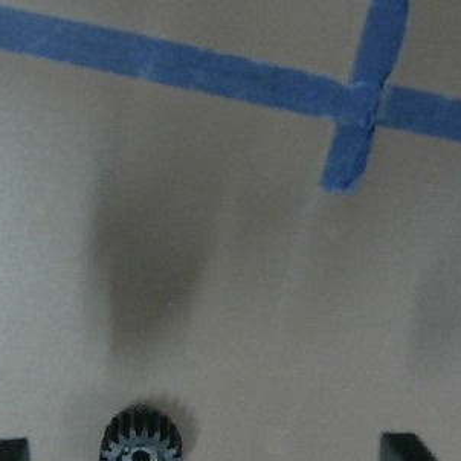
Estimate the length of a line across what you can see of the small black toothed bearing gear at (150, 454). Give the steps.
Real span ≈ 2.2 cm
Opposite edges: (99, 454), (182, 454)
Span in pixels = 182 − 99 = 83 px
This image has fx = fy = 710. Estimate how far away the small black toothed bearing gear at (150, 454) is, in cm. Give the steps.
Distance from the camera = focal length × real span ÷ span in pixels = 710 × 2.2 ÷ 83 = 18.8 cm
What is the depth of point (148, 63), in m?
0.166
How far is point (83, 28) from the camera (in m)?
0.165
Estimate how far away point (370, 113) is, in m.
0.169
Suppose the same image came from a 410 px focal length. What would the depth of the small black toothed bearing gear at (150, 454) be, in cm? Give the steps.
Distance from the camera = focal length × real span ÷ span in pixels = 410 × 2.2 ÷ 83 = 10.9 cm
